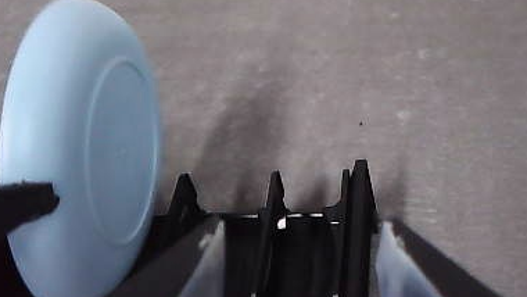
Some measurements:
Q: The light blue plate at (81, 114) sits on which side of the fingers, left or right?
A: Left
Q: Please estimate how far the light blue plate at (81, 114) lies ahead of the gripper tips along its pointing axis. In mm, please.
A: 211 millimetres
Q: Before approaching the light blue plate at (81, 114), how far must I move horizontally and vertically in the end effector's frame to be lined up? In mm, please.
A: Left: 124 millimetres / down: 56 millimetres
